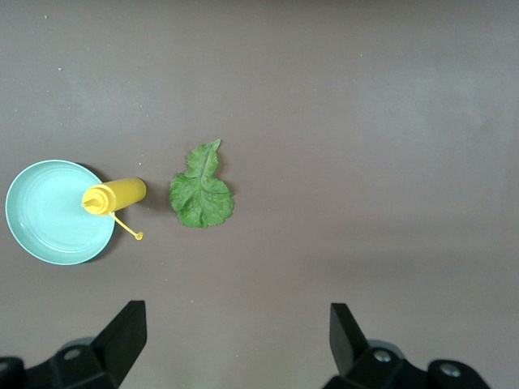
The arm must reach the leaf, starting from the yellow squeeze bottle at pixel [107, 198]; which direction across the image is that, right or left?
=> right
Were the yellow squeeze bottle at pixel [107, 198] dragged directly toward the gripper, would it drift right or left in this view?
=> right
